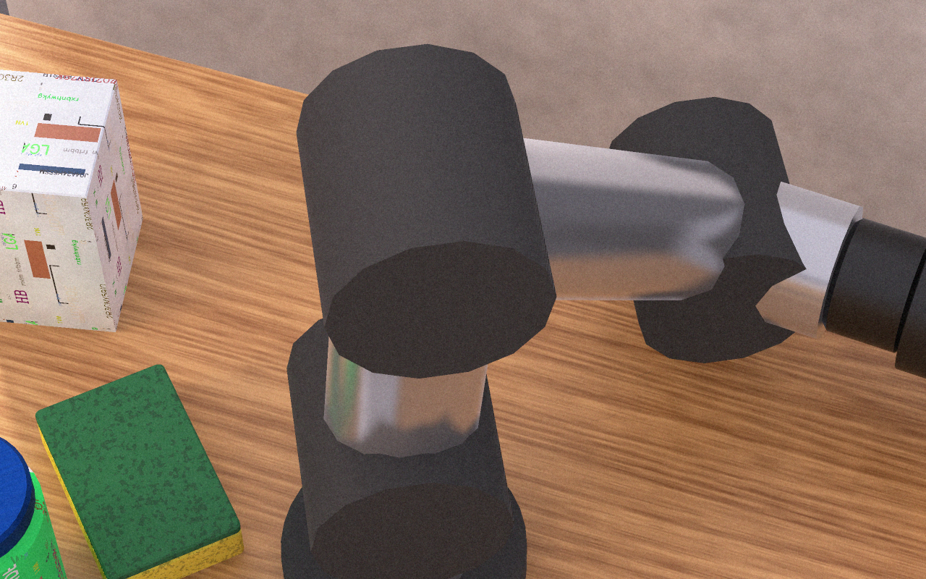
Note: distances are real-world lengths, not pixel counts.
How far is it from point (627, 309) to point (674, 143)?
12.9cm

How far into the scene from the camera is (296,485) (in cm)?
129.7

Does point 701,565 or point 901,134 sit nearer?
point 701,565

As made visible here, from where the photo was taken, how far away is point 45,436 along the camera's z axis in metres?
1.284

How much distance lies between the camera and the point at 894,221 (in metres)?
1.734

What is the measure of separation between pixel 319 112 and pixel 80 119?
11.69 inches

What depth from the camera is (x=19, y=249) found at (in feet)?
4.264

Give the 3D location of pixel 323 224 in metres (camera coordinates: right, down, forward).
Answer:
(-0.055, -0.026, 0.996)

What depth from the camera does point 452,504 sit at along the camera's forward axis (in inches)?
44.06

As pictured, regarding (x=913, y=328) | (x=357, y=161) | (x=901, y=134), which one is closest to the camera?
(x=357, y=161)

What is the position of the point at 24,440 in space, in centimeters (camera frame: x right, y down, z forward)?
(-23.0, 7.9, 131.5)

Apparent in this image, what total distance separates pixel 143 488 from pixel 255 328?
12.9 cm

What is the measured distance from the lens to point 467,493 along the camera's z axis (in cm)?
111.3

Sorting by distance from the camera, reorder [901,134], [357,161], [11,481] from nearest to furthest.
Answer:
[357,161] → [11,481] → [901,134]

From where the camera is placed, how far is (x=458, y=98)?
39.58 inches

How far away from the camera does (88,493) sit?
1.263 metres

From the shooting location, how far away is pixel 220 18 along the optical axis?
71.10 inches

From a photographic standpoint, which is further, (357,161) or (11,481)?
(11,481)

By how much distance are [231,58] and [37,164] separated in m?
0.584

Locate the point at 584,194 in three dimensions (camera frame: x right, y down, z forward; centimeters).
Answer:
(5.2, -4.1, 107.8)

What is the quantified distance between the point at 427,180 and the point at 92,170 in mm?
337
